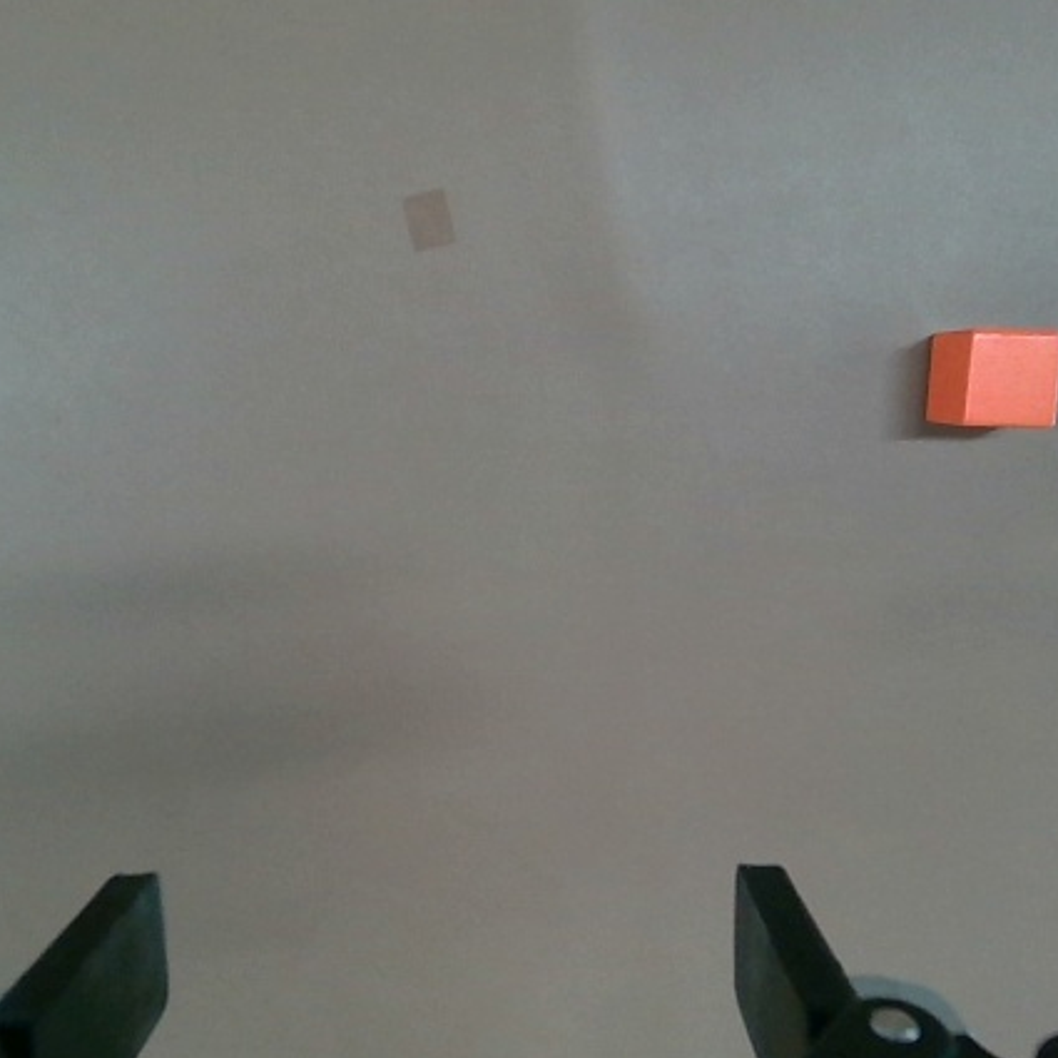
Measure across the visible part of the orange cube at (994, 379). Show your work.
Physical span: about 5.0 cm
Edge pixels: (994, 329), (994, 426)
Apparent span = 426 - 329 = 97 px
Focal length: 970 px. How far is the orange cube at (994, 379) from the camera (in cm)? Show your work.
Distance from the camera = focal length * physical span / apparent span = 970 * 5.0 / 97 = 50.0 cm
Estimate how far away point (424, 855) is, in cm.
57.8
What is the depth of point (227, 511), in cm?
54.4
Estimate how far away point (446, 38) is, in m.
0.506
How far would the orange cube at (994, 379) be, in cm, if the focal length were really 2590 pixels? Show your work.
Distance from the camera = focal length * physical span / apparent span = 2590 * 5.0 / 97 = 133.5 cm
